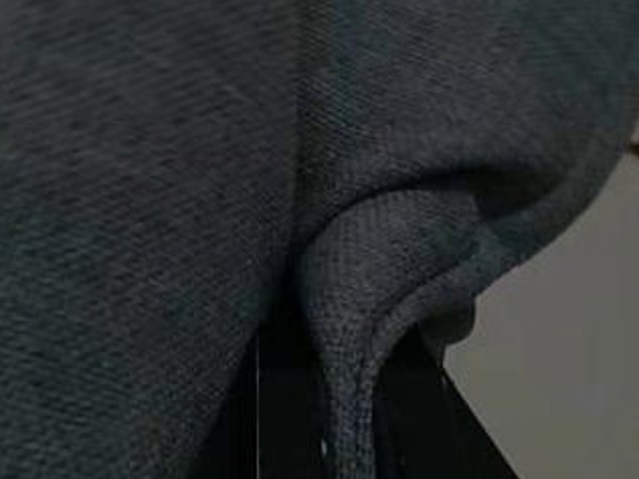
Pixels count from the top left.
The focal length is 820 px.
(1) How far away does pixel (637, 1) sit from the point where this was shot?
Solution: Measured from the camera, pixel (637, 1) is 10.2 centimeters away.
(2) Pixel (1, 447) or pixel (532, 41): which one is nearer the camera?
Solution: Between pixel (532, 41) and pixel (1, 447), the nearer to the camera turns out to be pixel (1, 447).
(3) camera to pixel (565, 67) distance pls
Solution: In camera coordinates, pixel (565, 67) has a depth of 9.7 centimeters.
(4) What depth does the camera see pixel (274, 229) at?
Solution: As far as I can tell, pixel (274, 229) is 8.4 centimeters from the camera.
(5) How far away does pixel (104, 19) sit from the point where this was shot?
Solution: From where the picture was taken, pixel (104, 19) is about 7.5 centimeters away.
(6) Find the depth of pixel (225, 411).
Solution: Pixel (225, 411) appears at a camera distance of 7.7 centimeters.
